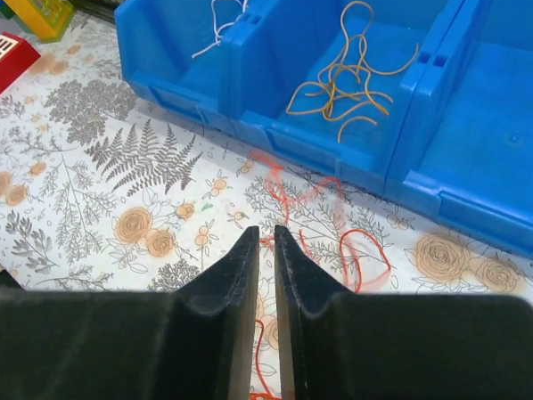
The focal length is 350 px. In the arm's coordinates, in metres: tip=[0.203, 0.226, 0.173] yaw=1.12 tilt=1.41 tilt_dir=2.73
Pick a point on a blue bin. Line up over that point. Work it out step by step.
Blue bin: at (471, 167)
Going straight down, the gripper lands at: (311, 311)
Gap right in the picture ≈ 0.150 m
Gap up in the picture ≈ 0.116 m
Picture right, in the arm's axes = (cos(yaw), sin(yaw)) = (cos(1.12), sin(1.12)) = (0.436, 0.900)
Picture up, in the arm's axes = (-sin(yaw), cos(yaw)) = (-0.900, 0.436)
Move = gap right × picture right + gap up × picture up = 0.150 × (0.436, 0.900) + 0.116 × (-0.900, 0.436) = (-0.039, 0.186) m
Goal = tip + move = (0.203, 0.226) + (-0.039, 0.186) = (0.164, 0.412) m
Distance to move = √((-0.039)² + 0.186²) = 0.190 m
Lined up to begin with (within 0.02 m)? 0.190 ≥ 0.02, so no
